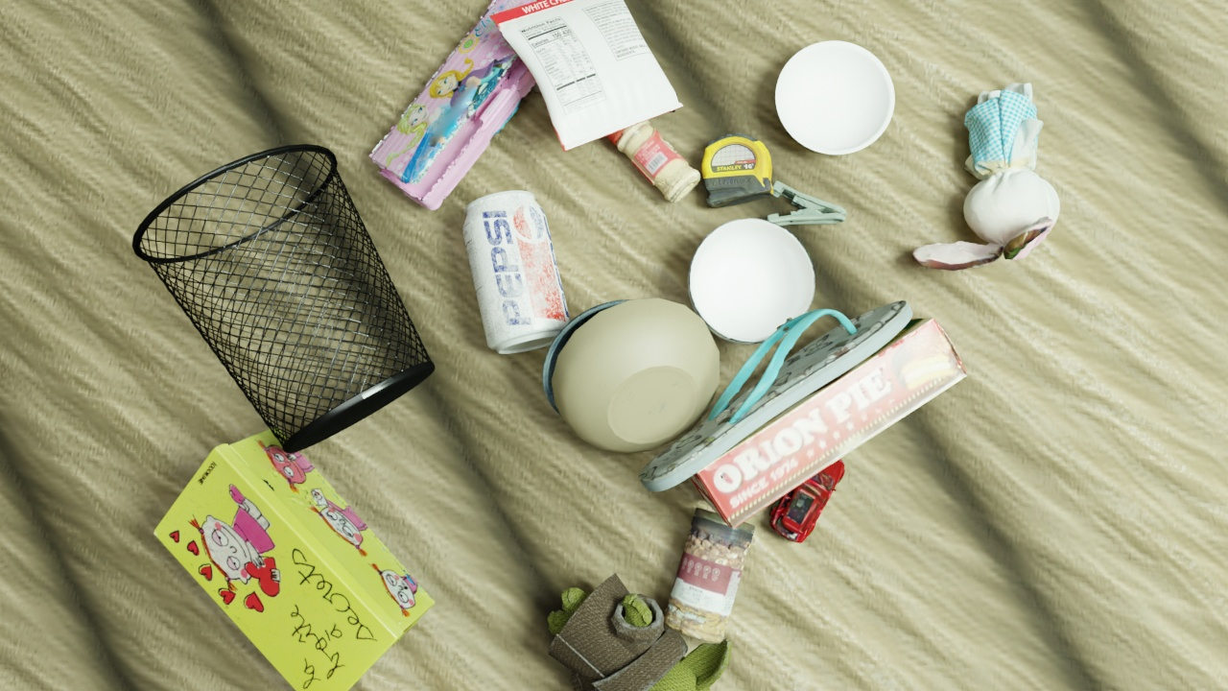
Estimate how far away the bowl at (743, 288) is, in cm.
80.9
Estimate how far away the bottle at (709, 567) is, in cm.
78.3
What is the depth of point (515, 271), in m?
0.768
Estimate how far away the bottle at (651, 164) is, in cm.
83.7
